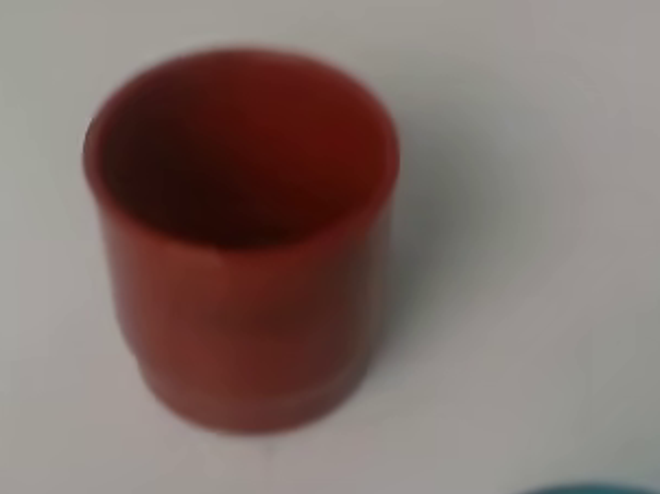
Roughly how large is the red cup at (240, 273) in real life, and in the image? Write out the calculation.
True span ≈ 10.7 cm
Edge pixels: (240, 51), (240, 429)
Span in the image = 429 - 51 = 378 px
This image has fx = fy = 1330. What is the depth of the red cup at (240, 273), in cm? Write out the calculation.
Depth = focal length * true span / span in the image = 1330 * 10.7 / 378 = 37.6 cm
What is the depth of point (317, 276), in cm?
33.7
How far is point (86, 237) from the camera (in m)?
0.44
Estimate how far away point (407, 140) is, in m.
0.47
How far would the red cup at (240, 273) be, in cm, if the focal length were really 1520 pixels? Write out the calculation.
Depth = focal length * true span / span in the image = 1520 * 10.7 / 378 = 43.0 cm
